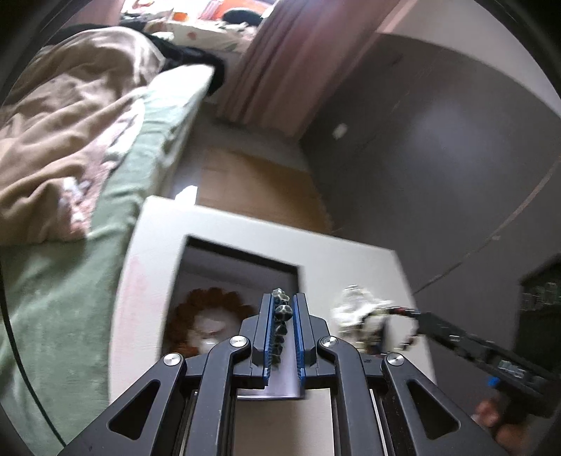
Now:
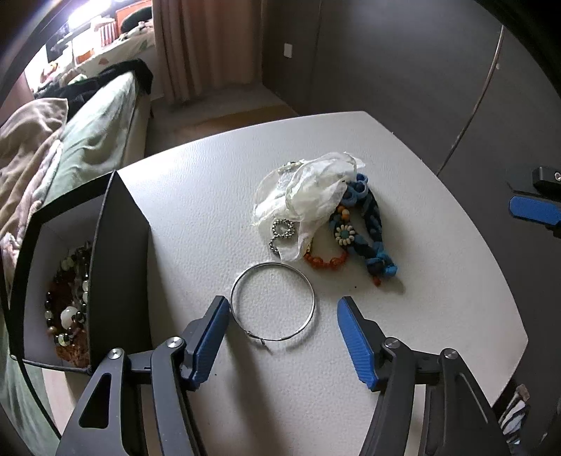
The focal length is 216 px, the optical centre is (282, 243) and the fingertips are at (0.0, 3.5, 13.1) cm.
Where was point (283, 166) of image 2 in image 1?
[349, 291]
